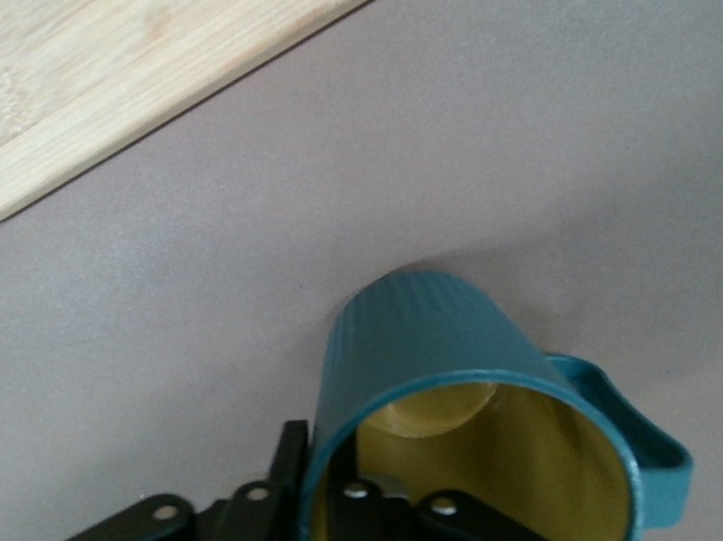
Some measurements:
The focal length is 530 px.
Q1. camera to the bamboo cutting board located at 148,48 distance pls
Answer in inches. Just the number.
A1. 7.3

Q2. What distance is the small ribbed dark-teal mug located at 474,434 from the camera at in inches? Just the number.
A2. 8.2

Q3. Give an estimate of the distance between pixel 271,77 and the bamboo cutting board located at 148,48. Answer in inches. Just the number.
A3. 1.8

Q4. Which is nearer in depth, pixel 259,502 or pixel 696,352?
A4. pixel 259,502

